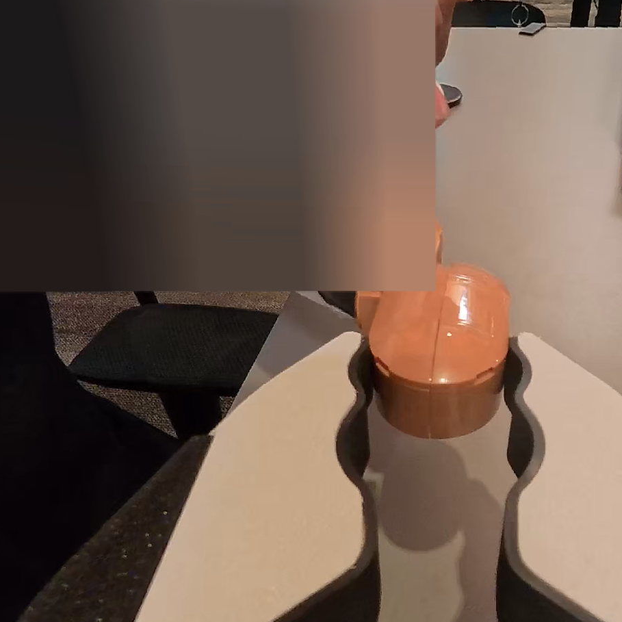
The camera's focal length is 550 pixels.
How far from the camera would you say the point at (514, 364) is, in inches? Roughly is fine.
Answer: Somewhere near 4 in.
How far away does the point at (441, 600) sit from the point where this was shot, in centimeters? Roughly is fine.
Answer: Somewhere near 17 cm.
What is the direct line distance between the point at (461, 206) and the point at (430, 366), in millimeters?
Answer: 295 mm
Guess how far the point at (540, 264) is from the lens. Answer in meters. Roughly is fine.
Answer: Its depth is about 0.31 m.
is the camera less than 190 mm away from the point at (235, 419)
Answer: Yes
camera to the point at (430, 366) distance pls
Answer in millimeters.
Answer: Maybe 113 mm.
